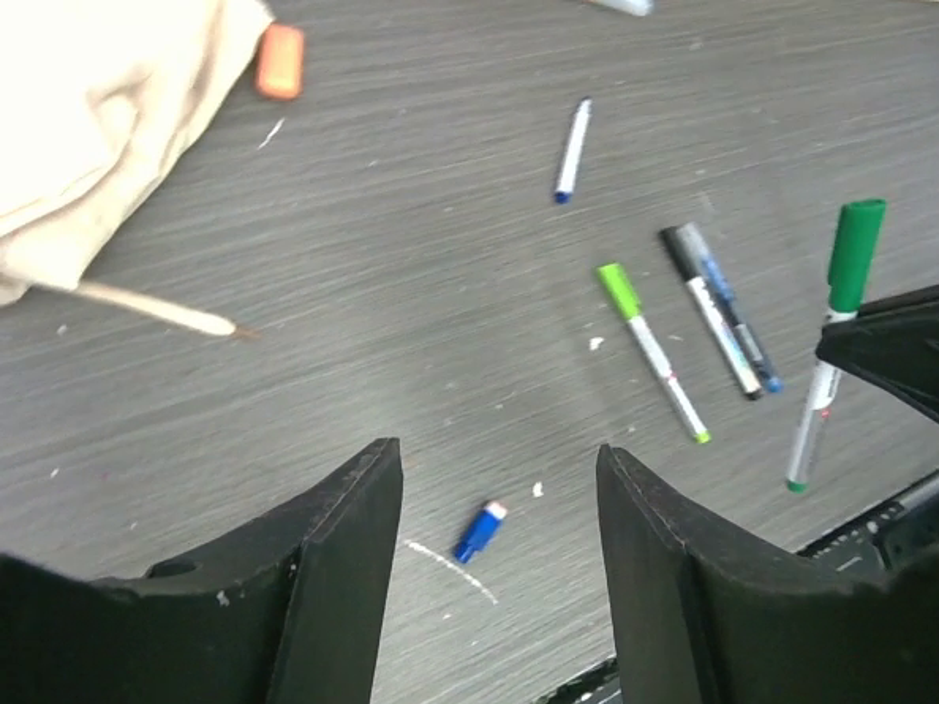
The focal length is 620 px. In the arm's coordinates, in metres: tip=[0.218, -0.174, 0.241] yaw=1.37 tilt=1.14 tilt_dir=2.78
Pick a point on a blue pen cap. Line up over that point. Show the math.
Blue pen cap: at (490, 518)
Going straight down, the gripper lands at: (367, 493)
Gap right in the image ≈ 0.071 m
Gap up in the image ≈ -0.012 m
Image right, in the arm's axes = (cos(yaw), sin(yaw)) = (cos(1.37), sin(1.37)) = (0.199, 0.980)
Image up, in the arm's axes = (-sin(yaw), cos(yaw)) = (-0.980, 0.199)
Move = gap right × image right + gap up × image up = 0.071 × (0.199, 0.980) + (-0.012) × (-0.980, 0.199) = (0.026, 0.067) m
Goal = tip + move = (0.218, -0.174) + (0.026, 0.067) = (0.244, -0.107) m
Length of the move = √(0.026² + 0.067²) = 0.072 m
Lined up to begin with (within 0.02 m)? 0.072 ≥ 0.02, so no
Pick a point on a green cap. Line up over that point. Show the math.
Green cap: at (859, 225)
Going straight down, the gripper lands at: (367, 493)
Gap right in the image ≈ 0.127 m
Gap up in the image ≈ 0.082 m
Image right, in the arm's axes = (cos(yaw), sin(yaw)) = (cos(1.37), sin(1.37)) = (0.199, 0.980)
Image up, in the arm's axes = (-sin(yaw), cos(yaw)) = (-0.980, 0.199)
Move = gap right × image right + gap up × image up = 0.127 × (0.199, 0.980) + 0.082 × (-0.980, 0.199) = (-0.055, 0.141) m
Goal = tip + move = (0.218, -0.174) + (-0.055, 0.141) = (0.163, -0.033) m
Length of the move = √((-0.055)² + 0.141²) = 0.151 m
Lined up to begin with (within 0.02 m)? 0.151 ≥ 0.02, so no
